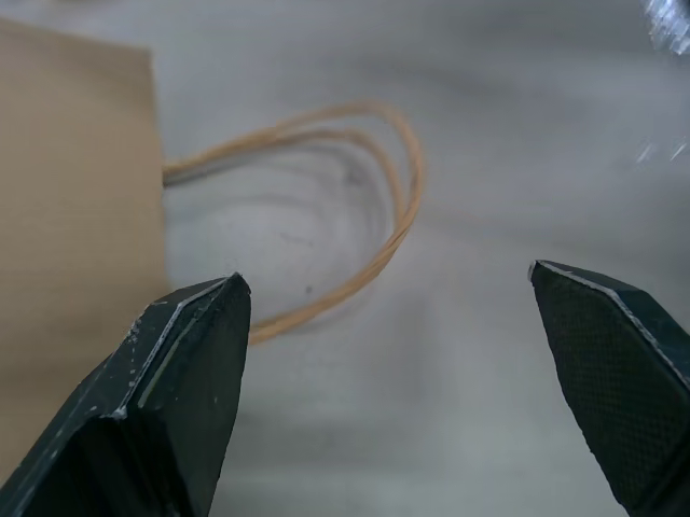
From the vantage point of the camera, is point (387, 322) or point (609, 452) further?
point (387, 322)

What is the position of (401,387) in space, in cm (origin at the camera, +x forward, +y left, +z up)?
(13.1, -1.7, -3.9)

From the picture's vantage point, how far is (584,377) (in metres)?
0.079

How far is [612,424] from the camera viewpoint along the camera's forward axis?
7.1cm

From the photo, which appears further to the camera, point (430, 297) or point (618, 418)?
point (430, 297)

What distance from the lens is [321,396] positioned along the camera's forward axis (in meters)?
0.129

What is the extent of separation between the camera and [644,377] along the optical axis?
63 millimetres

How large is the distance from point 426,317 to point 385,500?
2.19 inches

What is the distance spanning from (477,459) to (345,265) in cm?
7.3

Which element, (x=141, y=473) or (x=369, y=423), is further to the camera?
(x=369, y=423)

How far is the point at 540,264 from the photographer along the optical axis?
100mm

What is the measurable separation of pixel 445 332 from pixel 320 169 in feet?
0.261

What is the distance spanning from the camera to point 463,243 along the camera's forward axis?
154 millimetres

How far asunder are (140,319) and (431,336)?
0.094 metres

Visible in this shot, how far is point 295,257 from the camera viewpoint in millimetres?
153

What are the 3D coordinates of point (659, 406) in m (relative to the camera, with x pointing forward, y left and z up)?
(0.061, -0.045, -0.021)

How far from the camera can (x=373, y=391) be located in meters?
0.131

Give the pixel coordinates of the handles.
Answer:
(406, 213)
